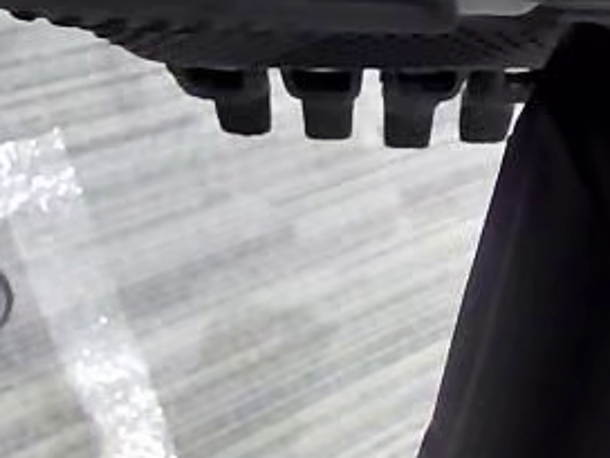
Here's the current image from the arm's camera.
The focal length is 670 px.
Question: Which is nearest the camera out of the surface at x=418, y=180 and the surface at x=10, y=266?
Answer: The surface at x=10, y=266

Question: Estimate the camera's range to the surface at x=66, y=288. Report lengths in cm.
Answer: ~57.2 cm

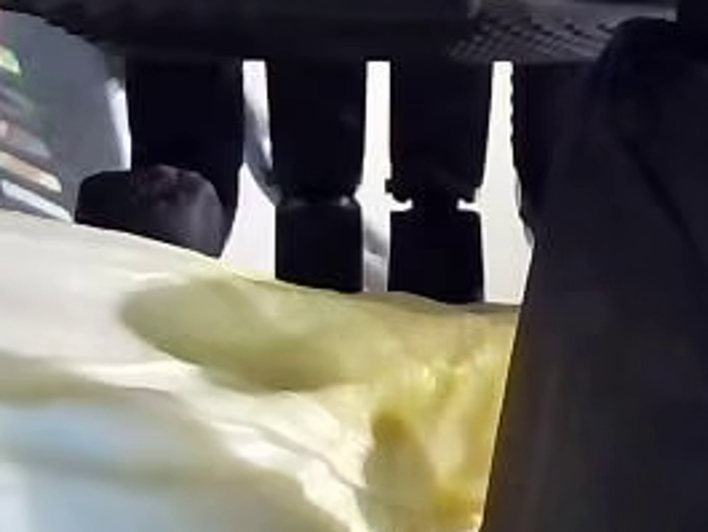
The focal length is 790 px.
Question: Which is nearest the camera out of the surface at x=14, y=485 and the surface at x=204, y=124?
Answer: The surface at x=14, y=485

Question: Estimate the camera's range to the surface at x=244, y=20. Report lengths in cm.
Answer: ~7.5 cm

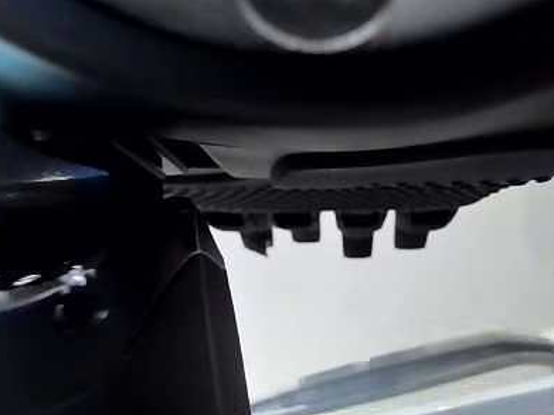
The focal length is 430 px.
Question: Estimate the camera's range to the surface at x=427, y=40. Report lengths in cm.
Answer: ~5.1 cm

